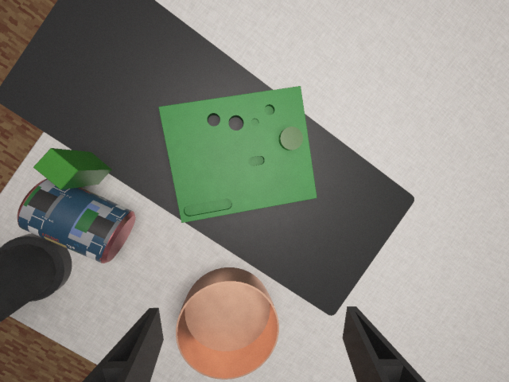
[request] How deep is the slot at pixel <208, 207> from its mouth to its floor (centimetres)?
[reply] 0.8
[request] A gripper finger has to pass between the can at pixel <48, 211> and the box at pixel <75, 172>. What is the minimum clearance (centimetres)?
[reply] 0.5
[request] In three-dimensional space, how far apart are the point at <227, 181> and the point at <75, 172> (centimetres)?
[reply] 17.9
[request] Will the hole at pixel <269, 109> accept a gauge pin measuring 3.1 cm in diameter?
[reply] No.
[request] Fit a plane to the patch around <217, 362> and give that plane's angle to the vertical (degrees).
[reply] 3
